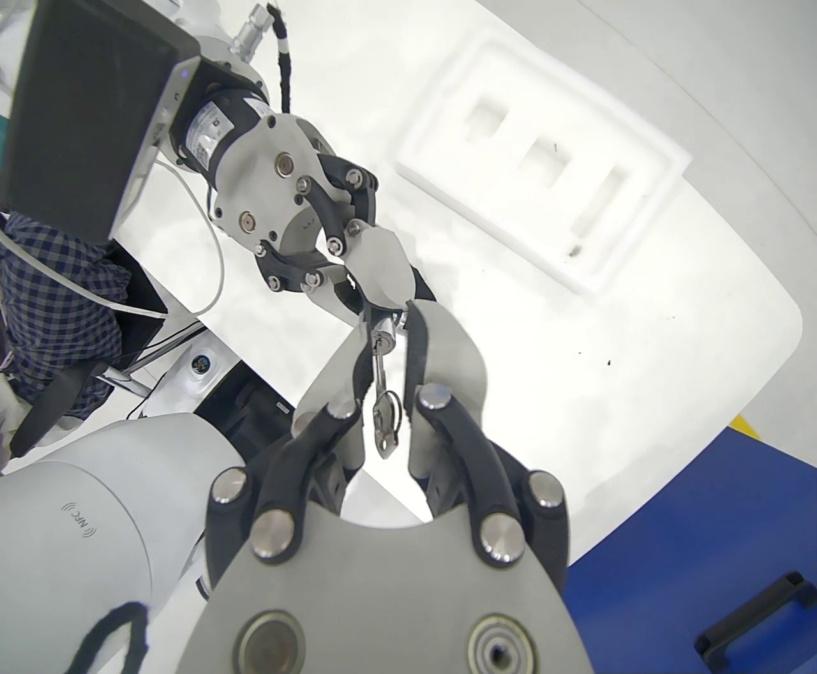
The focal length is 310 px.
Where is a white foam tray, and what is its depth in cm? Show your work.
Pixel: (542, 158)
Edge pixels: (434, 86), (644, 228)
Size in pixels = √((644 - 434)² + (228 - 86)²) = 254 px
Real size ≈ 31.3 cm
Depth = focal length · real size / size in pixels = 310 · 31.3 / 254 = 38.2 cm
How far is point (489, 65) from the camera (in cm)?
35.9
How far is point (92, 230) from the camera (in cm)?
9.2
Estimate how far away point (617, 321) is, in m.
0.405
